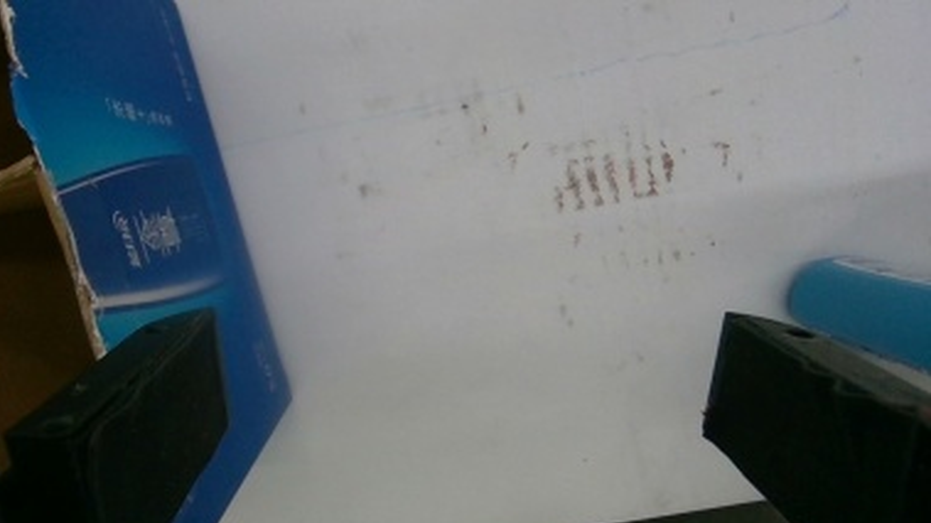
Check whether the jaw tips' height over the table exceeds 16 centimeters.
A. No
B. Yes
B. Yes

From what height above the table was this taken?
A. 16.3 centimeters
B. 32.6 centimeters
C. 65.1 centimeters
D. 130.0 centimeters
B. 32.6 centimeters

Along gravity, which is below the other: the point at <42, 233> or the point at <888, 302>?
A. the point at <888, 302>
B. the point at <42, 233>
B. the point at <42, 233>

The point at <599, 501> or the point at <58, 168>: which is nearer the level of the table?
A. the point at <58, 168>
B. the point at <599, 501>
B. the point at <599, 501>

